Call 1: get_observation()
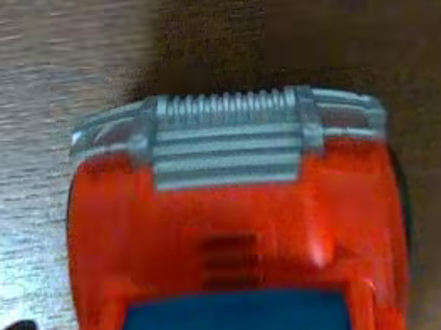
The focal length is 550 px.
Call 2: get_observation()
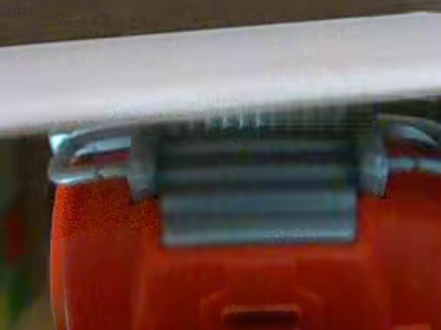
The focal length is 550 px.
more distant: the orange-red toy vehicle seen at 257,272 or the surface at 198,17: surface at 198,17
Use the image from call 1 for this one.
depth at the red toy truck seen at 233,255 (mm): 78
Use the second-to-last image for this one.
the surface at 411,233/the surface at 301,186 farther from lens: surface at 411,233
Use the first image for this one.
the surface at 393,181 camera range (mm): 86
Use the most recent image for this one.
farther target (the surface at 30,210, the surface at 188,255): surface at 30,210
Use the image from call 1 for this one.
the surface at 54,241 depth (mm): 136
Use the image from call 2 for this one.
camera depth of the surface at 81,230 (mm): 73
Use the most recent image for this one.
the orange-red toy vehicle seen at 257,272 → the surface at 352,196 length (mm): 16
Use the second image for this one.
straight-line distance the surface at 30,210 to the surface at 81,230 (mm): 88
